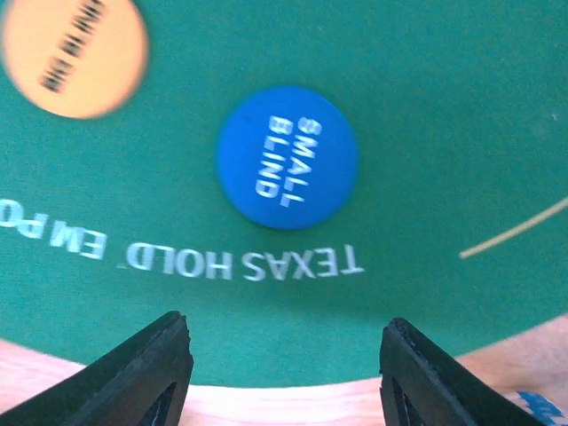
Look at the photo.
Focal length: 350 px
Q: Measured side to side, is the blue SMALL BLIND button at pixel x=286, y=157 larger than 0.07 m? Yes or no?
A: No.
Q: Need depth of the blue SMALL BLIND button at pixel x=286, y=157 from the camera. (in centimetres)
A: Approximately 12.1 cm.
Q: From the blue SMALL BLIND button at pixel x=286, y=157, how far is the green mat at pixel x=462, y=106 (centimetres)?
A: About 6.4 cm, straight-line.
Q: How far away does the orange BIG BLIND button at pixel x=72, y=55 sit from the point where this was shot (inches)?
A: It's about 4.7 in away.
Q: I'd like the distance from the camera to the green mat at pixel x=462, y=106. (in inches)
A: 4.7 in or so.
